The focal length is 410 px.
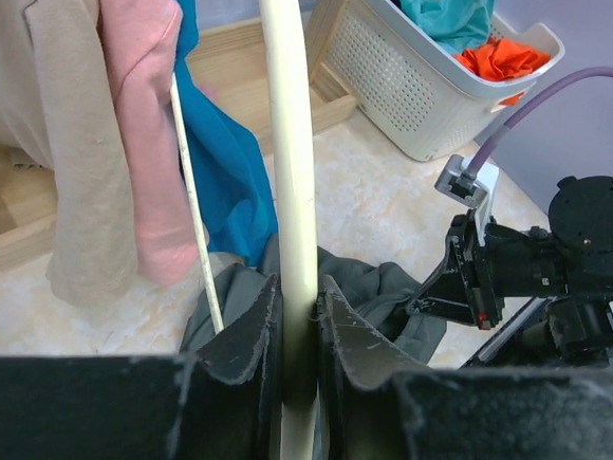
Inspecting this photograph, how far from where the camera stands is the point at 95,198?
233mm

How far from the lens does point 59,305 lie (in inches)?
18.41

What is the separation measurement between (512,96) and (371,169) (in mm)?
236

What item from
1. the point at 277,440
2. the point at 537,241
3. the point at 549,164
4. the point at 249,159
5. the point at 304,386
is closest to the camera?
the point at 277,440

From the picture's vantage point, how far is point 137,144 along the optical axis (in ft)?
0.774

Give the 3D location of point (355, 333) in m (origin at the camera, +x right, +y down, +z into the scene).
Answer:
(0.011, 0.023, 0.093)

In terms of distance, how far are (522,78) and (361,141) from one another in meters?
0.259

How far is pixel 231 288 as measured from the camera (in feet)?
1.619

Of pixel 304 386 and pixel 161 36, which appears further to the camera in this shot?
pixel 161 36

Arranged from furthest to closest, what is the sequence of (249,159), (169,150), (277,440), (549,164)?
(549,164) → (249,159) → (169,150) → (277,440)

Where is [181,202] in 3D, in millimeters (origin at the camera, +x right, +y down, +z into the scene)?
(-88, -19, 290)

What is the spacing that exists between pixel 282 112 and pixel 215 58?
2.235ft

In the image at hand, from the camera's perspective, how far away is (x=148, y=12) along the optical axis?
0.614ft

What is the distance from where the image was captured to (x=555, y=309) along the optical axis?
1.686 feet

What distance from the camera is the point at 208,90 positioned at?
67.4 centimetres

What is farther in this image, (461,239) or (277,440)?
(461,239)

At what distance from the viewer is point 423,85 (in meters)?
0.625

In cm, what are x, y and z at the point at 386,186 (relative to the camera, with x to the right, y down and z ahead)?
(13.2, -7.2, 69.0)

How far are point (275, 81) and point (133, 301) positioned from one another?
0.448 metres

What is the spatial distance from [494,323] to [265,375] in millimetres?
365

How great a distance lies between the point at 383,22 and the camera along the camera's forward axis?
621 mm
